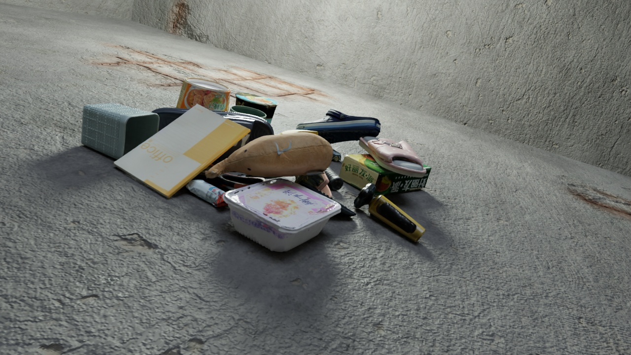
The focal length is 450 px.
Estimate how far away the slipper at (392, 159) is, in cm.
109.6
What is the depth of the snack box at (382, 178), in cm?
113.0
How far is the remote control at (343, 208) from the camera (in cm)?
84.5
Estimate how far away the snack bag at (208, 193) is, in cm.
77.7
